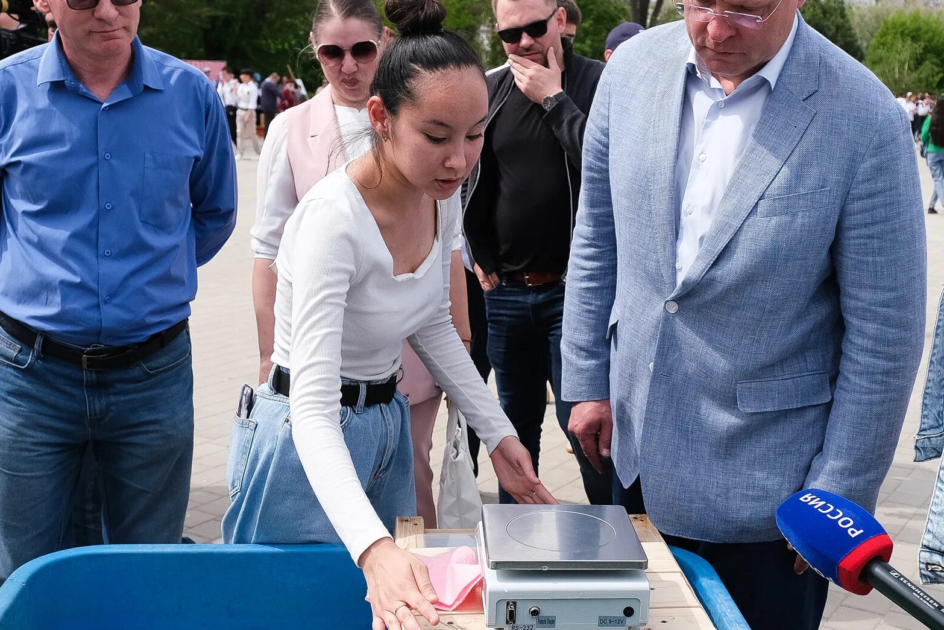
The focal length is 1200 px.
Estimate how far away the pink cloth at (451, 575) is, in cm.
209.8
